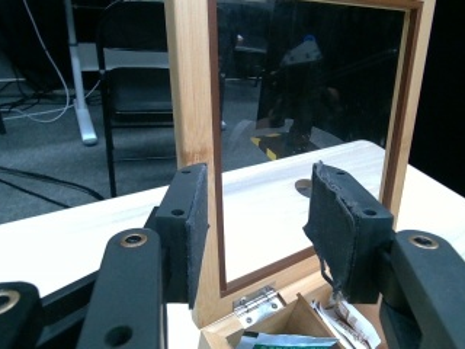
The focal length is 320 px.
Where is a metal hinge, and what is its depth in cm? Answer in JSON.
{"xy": [262, 303], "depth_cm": 23.3}
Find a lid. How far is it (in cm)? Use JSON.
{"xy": [257, 253], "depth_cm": 23.1}
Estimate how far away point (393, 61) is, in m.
0.25
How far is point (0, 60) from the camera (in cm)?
177.2
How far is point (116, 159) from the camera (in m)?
1.54
